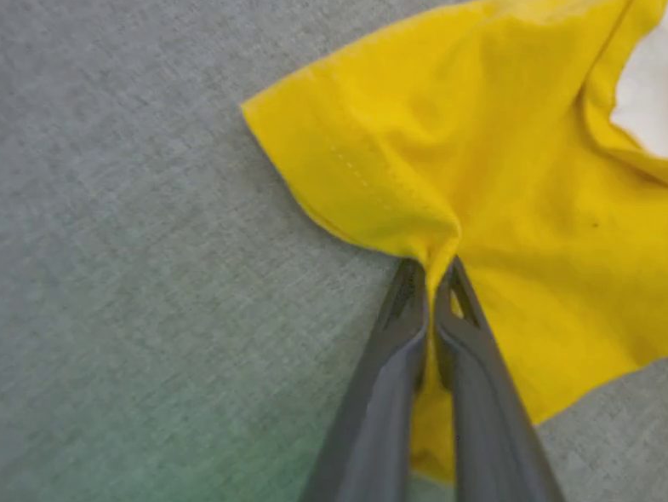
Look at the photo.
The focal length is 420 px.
the surface at (234, 499) depth (from camera) ... 78 millimeters
depth to the surface at (257, 101) ... 87 millimeters
depth at the surface at (211, 157) ... 86 millimeters
estimated depth of the surface at (4, 406) ... 78 millimeters
